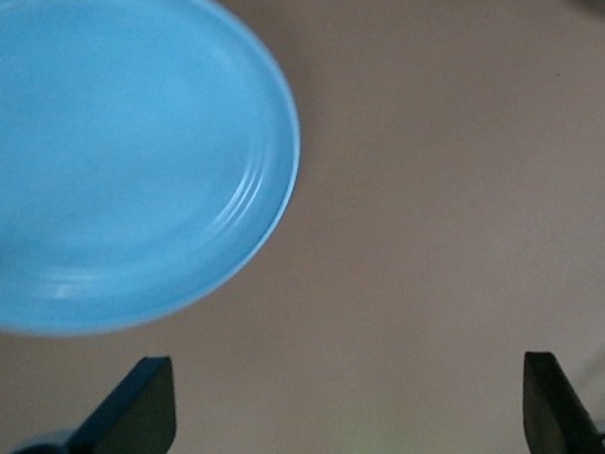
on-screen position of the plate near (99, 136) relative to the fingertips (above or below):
above
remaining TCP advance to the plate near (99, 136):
13.3 centimeters
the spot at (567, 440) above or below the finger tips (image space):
below
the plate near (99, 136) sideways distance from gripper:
left: 13.5 centimeters
